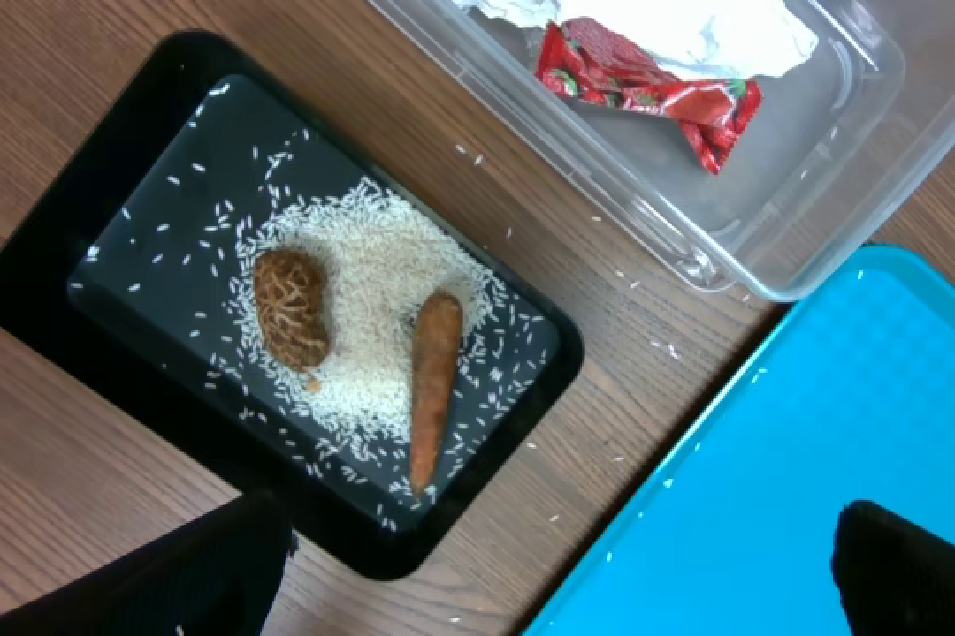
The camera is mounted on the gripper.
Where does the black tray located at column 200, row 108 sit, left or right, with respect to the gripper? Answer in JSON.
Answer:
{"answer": "left"}
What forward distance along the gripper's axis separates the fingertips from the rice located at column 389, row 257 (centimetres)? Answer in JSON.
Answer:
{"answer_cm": 24.6}
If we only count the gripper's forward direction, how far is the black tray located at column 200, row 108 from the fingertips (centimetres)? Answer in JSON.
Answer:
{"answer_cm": 26.4}
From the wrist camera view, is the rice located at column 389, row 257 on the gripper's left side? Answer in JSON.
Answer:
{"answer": true}
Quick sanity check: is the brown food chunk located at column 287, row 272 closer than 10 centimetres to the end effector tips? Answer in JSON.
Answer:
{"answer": false}
